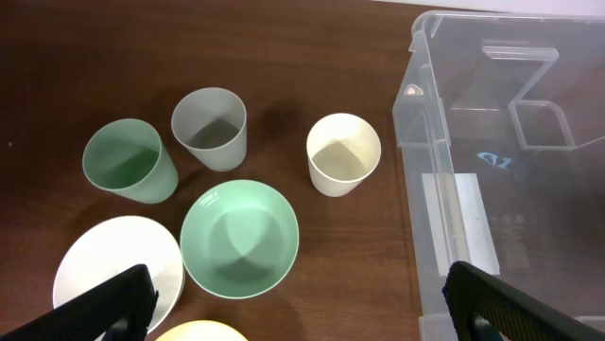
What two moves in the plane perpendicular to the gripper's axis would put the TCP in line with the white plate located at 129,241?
18.7 cm to the left and 13.9 cm down
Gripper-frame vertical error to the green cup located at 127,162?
7.5 cm down
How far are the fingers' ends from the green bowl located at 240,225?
Roughly 27.6 cm
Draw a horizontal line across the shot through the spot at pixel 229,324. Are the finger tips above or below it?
Above
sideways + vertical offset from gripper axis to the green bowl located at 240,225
7.3 cm to the left and 14.3 cm down
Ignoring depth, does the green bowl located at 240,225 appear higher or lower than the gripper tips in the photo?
Higher
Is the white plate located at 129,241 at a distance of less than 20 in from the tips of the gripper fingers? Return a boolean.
True
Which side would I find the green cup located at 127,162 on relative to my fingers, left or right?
Left
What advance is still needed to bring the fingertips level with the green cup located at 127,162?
Roughly 25.3 cm
